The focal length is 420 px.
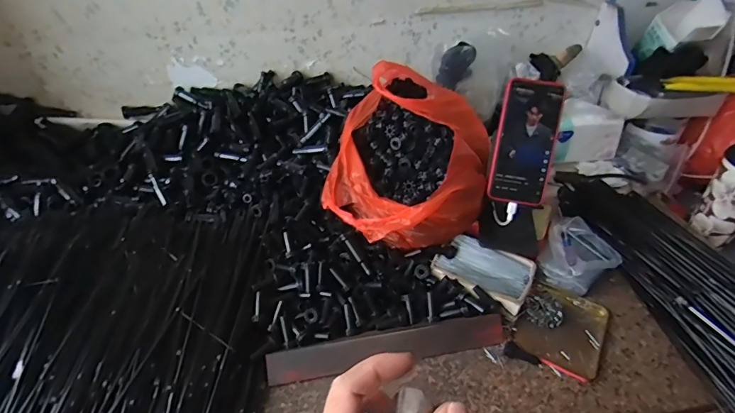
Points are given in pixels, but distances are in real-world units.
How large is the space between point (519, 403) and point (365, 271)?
23.9 cm

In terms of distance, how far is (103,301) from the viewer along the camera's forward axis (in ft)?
1.559

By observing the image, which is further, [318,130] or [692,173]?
[692,173]

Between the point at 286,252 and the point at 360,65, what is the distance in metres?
0.440

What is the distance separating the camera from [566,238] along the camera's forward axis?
62.9 centimetres

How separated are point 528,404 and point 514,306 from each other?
0.115 metres

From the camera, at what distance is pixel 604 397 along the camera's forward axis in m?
0.473

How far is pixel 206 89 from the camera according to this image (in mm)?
810

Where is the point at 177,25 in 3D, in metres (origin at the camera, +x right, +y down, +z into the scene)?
(-0.331, -0.315, 0.736)

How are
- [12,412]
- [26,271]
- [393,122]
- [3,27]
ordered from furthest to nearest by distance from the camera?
[3,27] > [393,122] > [26,271] > [12,412]

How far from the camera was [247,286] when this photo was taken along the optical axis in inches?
20.49

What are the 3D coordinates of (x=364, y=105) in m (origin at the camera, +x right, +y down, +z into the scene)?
(-0.005, -0.158, 0.661)

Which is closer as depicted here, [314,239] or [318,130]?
[314,239]

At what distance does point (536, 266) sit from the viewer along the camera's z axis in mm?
584

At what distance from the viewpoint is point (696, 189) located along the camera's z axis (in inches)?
34.25

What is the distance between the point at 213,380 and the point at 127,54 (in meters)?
0.616

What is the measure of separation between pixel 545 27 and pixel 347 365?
2.515ft

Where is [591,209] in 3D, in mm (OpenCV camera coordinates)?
(331, 5, 625)

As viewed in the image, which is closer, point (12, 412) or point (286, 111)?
point (12, 412)

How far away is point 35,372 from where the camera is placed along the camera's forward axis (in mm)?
419

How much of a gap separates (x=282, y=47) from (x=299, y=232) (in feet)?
1.318

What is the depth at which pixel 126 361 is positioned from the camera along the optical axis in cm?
43.9

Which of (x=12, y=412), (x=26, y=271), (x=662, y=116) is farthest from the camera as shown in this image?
(x=662, y=116)
